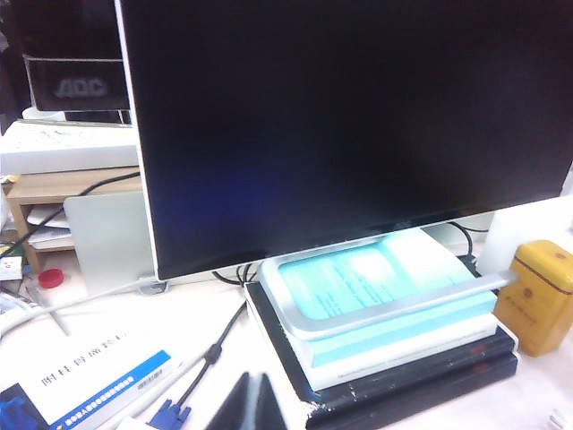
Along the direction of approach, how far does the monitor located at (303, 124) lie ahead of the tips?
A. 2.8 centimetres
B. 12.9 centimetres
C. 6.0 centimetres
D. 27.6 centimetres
D. 27.6 centimetres
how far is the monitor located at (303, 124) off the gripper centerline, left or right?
1.4 centimetres right
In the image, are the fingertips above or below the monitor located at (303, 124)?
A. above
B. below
B. below
